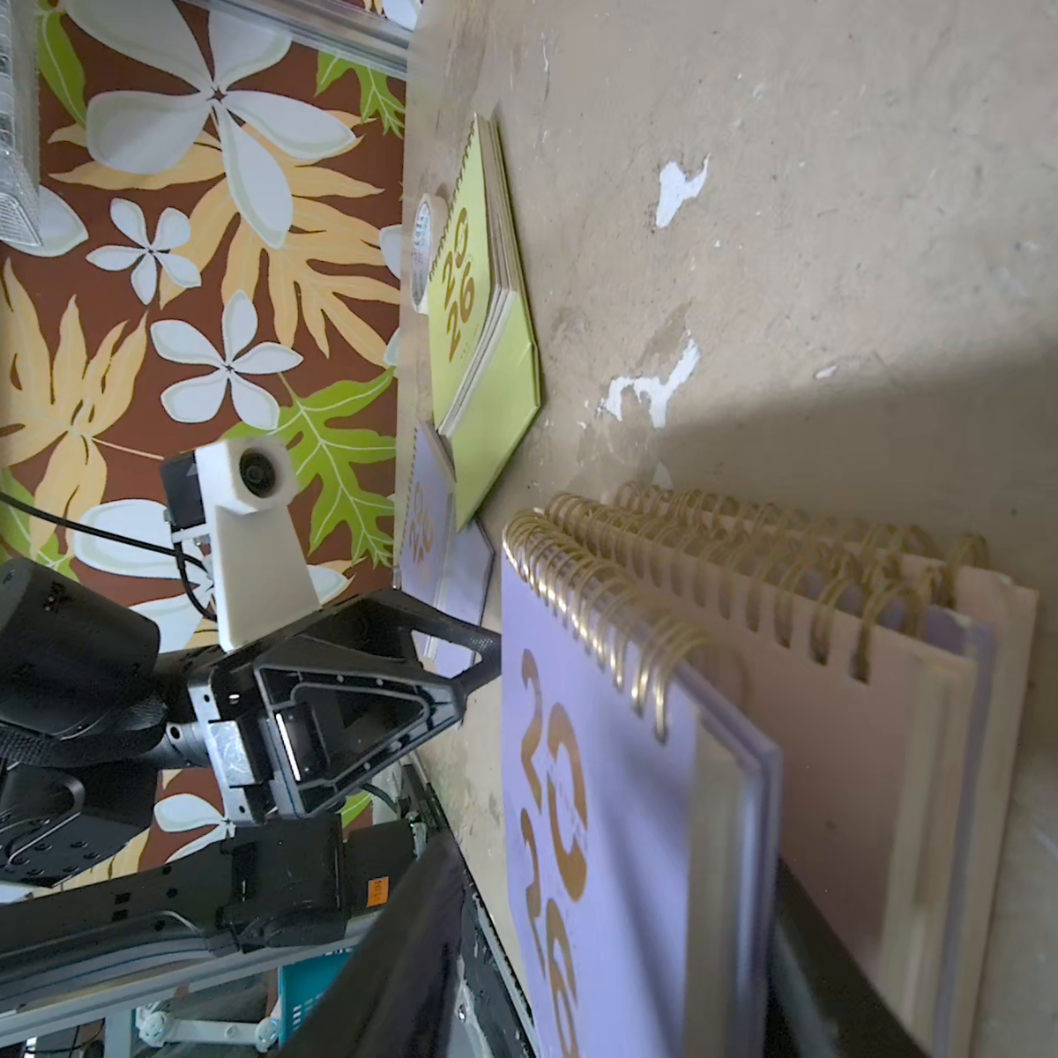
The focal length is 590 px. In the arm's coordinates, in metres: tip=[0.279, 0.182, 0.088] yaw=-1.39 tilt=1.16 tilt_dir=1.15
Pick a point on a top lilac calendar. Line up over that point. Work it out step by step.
Top lilac calendar: pixel (589, 795)
Going straight down, the gripper lands at: (624, 858)
Gap right in the image ≈ -0.019 m
Gap up in the image ≈ 0.003 m
Image right, in the arm's axes = (cos(yaw), sin(yaw)) = (cos(-1.39), sin(-1.39)) = (0.180, -0.984)
Image up, in the arm's axes = (-sin(yaw), cos(yaw)) = (0.984, 0.180)
Move = gap right × image right + gap up × image up = -0.019 × (0.180, -0.984) + 0.003 × (0.984, 0.180) = (0.000, 0.019) m
Goal = tip + move = (0.279, 0.182) + (0.000, 0.019) = (0.279, 0.201) m
Length of the move = √(0.000² + 0.019²) = 0.019 m
Lined up already (within 0.02 m)? 0.019 < 0.02, so yes
